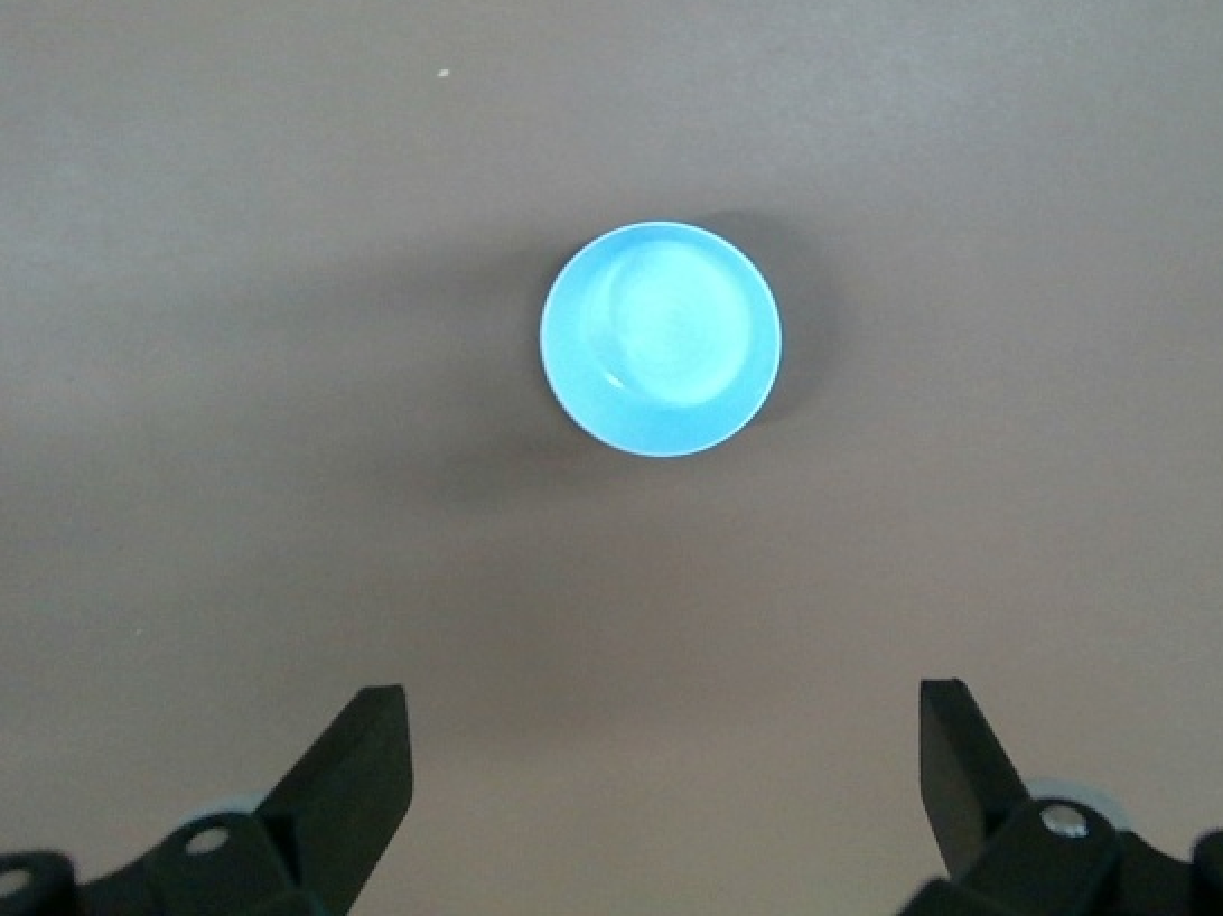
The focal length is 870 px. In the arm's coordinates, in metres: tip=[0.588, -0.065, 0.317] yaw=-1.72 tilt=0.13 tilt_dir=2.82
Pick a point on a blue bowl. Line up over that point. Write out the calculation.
Blue bowl: at (659, 339)
Spot straight below the gripper: (709, 347)
Offset right in the picture ≈ -0.027 m
Offset up in the picture ≈ 0.005 m
Picture right, in the arm's axes = (cos(yaw), sin(yaw)) = (cos(-1.72), sin(-1.72)) = (-0.149, -0.989)
Picture up, in the arm's axes = (-sin(yaw), cos(yaw)) = (0.989, -0.149)
Move = offset right * picture right + offset up * picture up = -0.027 * (-0.149, -0.989) + 0.005 * (0.989, -0.149) = (0.009, 0.026) m
Goal = tip + move = (0.588, -0.065) + (0.009, 0.026) = (0.597, -0.039) m
Distance to move = sqrt(0.009^2 + 0.026^2) = 0.028 m
Lined up to begin with (within 0.02 m)? 0.028 >= 0.02, so no
